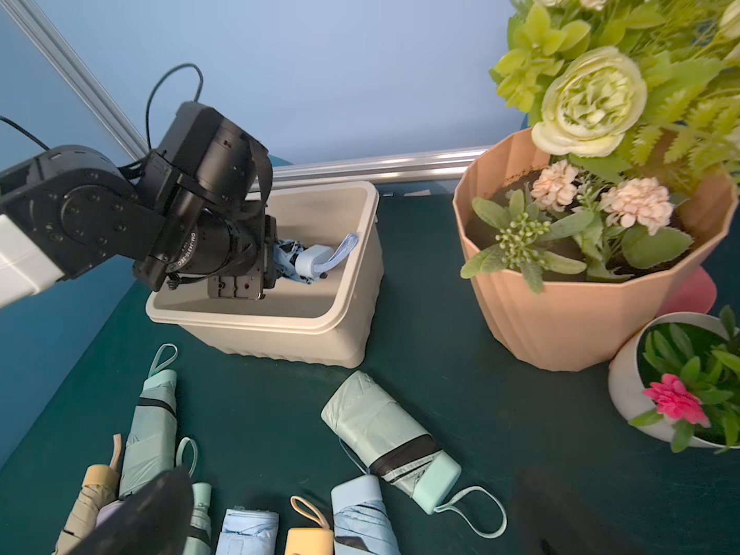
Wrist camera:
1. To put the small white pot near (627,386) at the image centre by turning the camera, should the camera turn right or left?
right
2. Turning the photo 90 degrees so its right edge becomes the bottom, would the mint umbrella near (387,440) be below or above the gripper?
below
